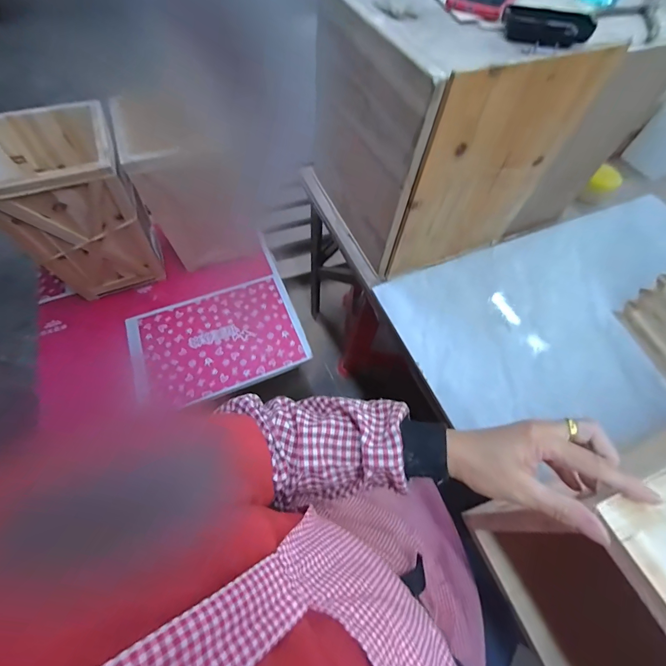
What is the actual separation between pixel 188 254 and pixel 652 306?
3.372 feet

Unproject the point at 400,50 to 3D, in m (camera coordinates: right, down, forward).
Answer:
(0.081, -0.345, 0.390)

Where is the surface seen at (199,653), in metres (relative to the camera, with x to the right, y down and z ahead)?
(-0.057, 0.135, 0.160)

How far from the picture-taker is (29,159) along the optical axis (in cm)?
75.9

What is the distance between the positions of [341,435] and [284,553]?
0.458ft

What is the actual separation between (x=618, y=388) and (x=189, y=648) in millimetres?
689

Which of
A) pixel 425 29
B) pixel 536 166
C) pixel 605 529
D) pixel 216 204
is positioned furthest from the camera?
pixel 216 204

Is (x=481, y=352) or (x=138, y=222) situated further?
(x=138, y=222)

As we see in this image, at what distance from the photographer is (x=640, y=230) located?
787mm

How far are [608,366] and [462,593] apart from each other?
17.17 inches

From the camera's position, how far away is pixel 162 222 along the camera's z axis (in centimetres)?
82.4

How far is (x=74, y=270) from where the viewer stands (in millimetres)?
820

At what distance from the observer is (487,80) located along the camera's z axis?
1.215 feet

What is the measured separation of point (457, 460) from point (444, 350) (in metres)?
0.301

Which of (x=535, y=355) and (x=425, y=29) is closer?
(x=425, y=29)

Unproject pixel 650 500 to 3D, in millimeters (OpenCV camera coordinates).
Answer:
(245, 128, 281)

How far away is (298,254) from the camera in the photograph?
144.8cm

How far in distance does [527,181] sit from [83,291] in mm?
1070

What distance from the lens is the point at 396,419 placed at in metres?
0.347

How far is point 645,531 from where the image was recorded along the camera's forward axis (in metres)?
0.281

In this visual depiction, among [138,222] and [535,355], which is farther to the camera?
[138,222]

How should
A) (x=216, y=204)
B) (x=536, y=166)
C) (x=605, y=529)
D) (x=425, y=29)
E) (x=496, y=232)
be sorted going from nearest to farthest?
(x=605, y=529) → (x=425, y=29) → (x=536, y=166) → (x=496, y=232) → (x=216, y=204)

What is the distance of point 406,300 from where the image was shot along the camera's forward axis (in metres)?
0.646
